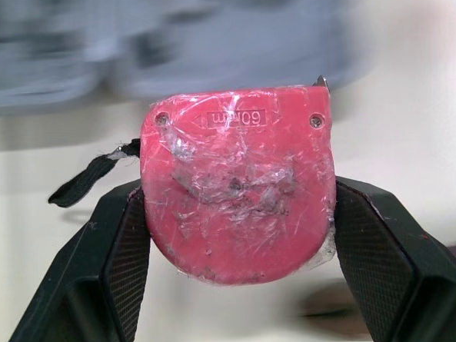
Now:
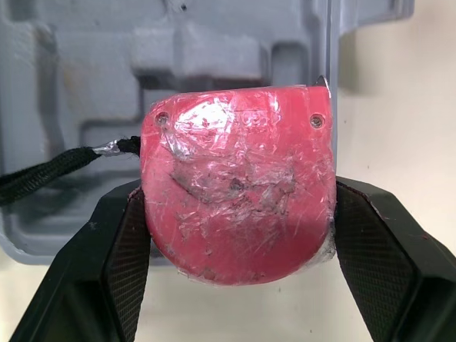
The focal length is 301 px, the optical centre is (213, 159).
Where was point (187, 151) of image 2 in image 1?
moved
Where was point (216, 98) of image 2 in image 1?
moved
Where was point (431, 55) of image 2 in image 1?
out of view
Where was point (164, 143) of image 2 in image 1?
moved
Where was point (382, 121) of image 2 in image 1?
[391, 9]
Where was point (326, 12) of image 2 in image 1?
out of view
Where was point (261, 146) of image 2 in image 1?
moved
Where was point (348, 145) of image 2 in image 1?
[371, 26]
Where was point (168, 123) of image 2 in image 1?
moved
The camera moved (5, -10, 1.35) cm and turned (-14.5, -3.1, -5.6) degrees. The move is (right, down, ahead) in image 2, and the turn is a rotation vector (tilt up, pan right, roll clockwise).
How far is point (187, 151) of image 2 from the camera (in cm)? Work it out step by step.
Match in image 1: it moved, so can't triangulate
Estimated depth ≈ 8.6 cm
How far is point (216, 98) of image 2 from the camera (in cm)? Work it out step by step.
Match in image 1: it moved, so can't triangulate
Estimated depth ≈ 8.8 cm
